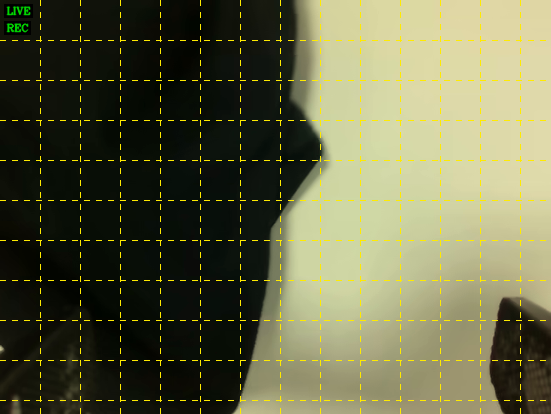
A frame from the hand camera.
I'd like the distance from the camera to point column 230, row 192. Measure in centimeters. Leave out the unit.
19.7
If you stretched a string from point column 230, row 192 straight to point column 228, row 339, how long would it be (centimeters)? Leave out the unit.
6.9
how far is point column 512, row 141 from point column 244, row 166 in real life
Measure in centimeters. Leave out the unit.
14.8
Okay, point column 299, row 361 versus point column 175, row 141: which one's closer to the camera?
point column 175, row 141
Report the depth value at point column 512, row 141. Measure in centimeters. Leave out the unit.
23.5
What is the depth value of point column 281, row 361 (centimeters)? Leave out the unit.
22.2
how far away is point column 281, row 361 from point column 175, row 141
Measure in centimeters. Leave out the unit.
12.3
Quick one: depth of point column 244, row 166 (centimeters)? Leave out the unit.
19.6
